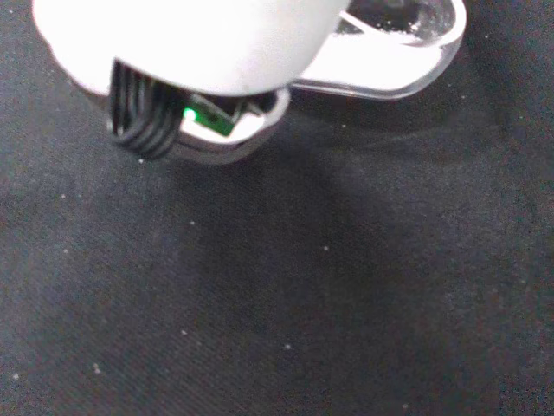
> How far is the point at <436, 276> from where the picture was taken, in cm? Answer in JSON.
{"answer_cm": 9.9}
> depth from camera for the point at <203, 291>
Report lengths in cm. Answer in JSON.
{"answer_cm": 10.2}
> I want to know how far the point at <144, 370> is from the camera. Report lengths in cm. Answer in JSON.
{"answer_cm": 9.3}
> What is the distance between the point at <118, 400> and the point at <203, 291>, measured point to point, in cm? Answer in JSON.
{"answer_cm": 2.4}
> Give me the range from the camera to the point at <509, 198>. Report lengths in cm. Answer in JSON.
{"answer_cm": 10.9}
> Work out how far the point at <484, 139> is from the camera's viewpoint. Report lengths in cm. Answer in JSON.
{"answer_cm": 11.9}
